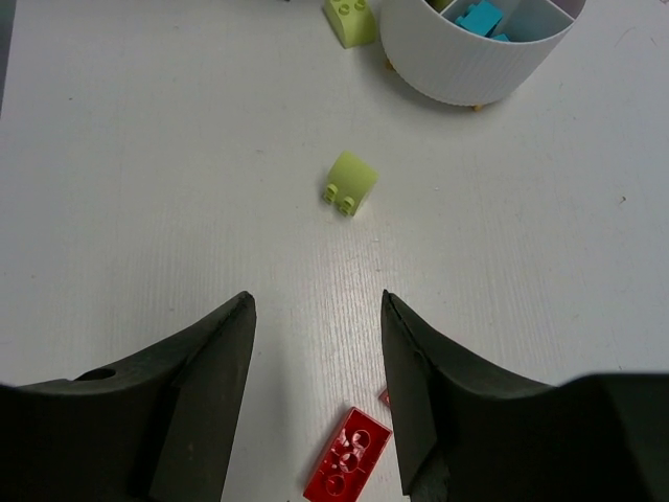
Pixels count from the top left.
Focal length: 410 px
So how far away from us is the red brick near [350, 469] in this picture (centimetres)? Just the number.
26.5
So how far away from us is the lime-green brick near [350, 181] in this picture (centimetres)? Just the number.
29.9
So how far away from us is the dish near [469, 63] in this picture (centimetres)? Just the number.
30.0
